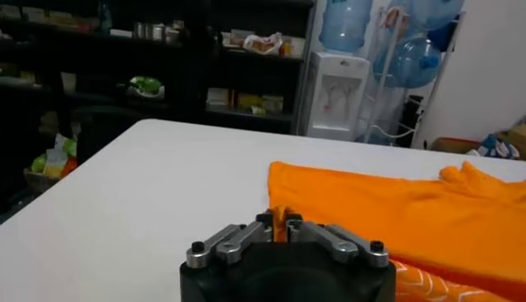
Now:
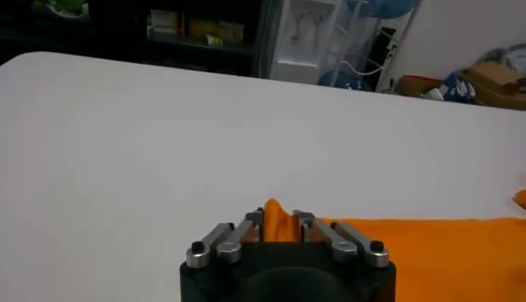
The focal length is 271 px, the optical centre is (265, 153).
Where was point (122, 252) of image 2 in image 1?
[203, 221]
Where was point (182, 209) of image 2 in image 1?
[235, 205]
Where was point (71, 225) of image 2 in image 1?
[176, 207]
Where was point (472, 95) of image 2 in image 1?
[516, 156]
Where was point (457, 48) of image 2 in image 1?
[491, 112]
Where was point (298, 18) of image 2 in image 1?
[330, 90]
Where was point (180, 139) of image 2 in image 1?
[234, 169]
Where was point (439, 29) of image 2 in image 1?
[468, 95]
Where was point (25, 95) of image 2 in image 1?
[144, 143]
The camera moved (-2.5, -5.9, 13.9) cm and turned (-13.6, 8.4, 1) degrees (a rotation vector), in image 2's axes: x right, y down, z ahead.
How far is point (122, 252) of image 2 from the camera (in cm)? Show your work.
In image 1: (203, 221)
Lens distortion: small
With the camera's turn undone = (203, 221) rotated by (13.6, -8.4, -1) degrees = (163, 158)
Shift in y = 158 − 252 = -94 px
Pixels from centre = 158 − 153 = 5 px
Depth = (focal length × move down − pixels from centre × move ahead) / shift = (271 × (-5.9) − 5 × 13.9) / (-94) = (-1598.9 − 69.5) / (-94) = -1668.4 / (-94) = 17.7 cm
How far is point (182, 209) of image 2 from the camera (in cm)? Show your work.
In image 1: (235, 205)
Lens distortion: small
With the camera's turn undone = (235, 205) rotated by (13.6, -8.4, -1) degrees = (195, 141)
Shift in y = 141 − 209 = -68 px
Pixels from centre = 141 − 153 = -12 px
Depth = (focal length × move down − pixels from centre × move ahead) / shift = (271 × (-5.9) − (-12) × 13.9) / (-68) = (-1598.9 − (-166.8)) / (-68) = -1432.1 / (-68) = 21.1 cm
